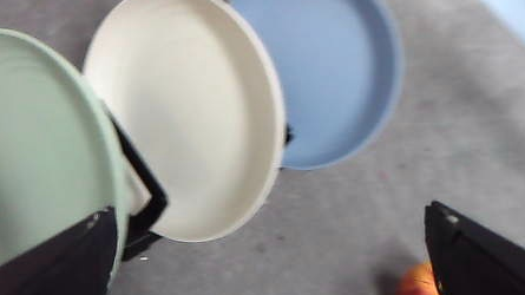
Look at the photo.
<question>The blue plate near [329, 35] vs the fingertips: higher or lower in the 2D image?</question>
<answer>The blue plate near [329, 35] is higher in the 2D image.</answer>
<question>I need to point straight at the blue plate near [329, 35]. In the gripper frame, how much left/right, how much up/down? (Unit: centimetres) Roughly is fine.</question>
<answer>Go 6 cm to the right and 4 cm down.</answer>
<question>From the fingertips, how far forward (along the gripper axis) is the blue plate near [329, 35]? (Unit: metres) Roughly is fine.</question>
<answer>Something like 0.40 m.</answer>
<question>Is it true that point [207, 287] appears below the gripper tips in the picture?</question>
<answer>Yes.</answer>
